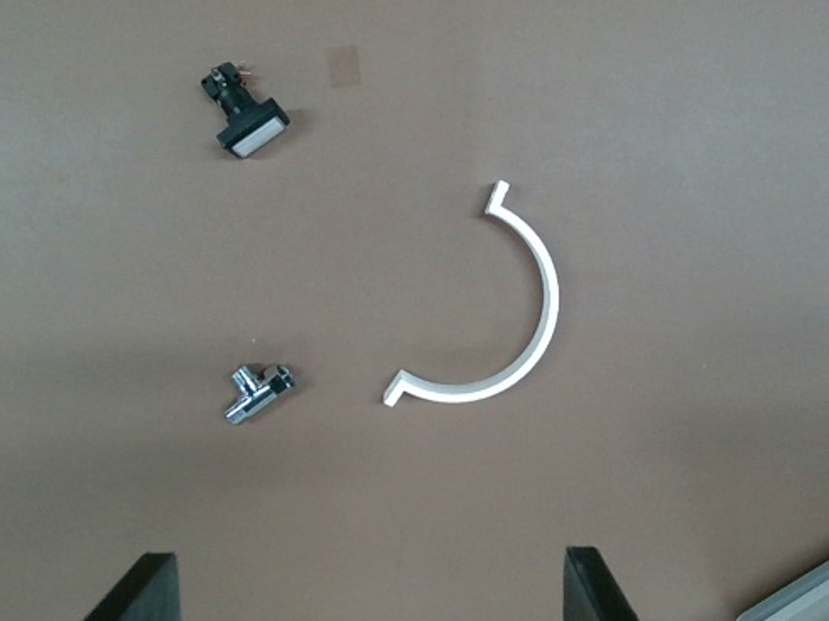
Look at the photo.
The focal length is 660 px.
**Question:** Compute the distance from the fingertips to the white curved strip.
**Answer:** Approximately 35.5 cm

